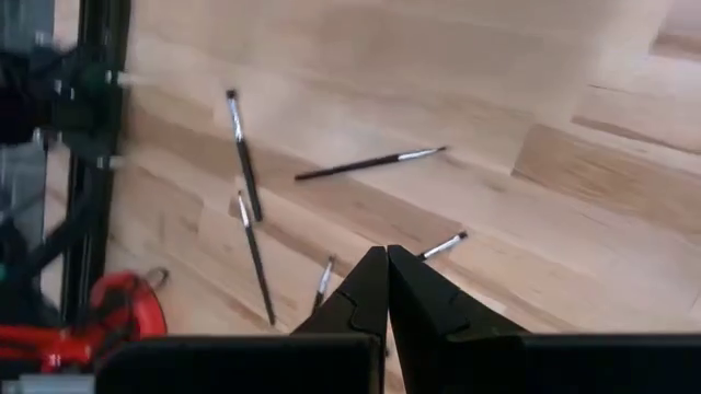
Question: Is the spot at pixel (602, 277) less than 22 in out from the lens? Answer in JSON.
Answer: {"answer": true}

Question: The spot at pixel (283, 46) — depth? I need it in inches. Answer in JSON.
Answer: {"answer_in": 12.7}

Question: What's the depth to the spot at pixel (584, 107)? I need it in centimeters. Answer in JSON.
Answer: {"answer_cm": 21.8}

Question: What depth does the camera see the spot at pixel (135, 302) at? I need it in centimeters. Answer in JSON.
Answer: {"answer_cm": 44.0}

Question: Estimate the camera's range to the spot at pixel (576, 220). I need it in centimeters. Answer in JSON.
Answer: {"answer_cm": 22.6}

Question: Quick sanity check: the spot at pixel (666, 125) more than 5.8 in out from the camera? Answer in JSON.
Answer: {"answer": true}

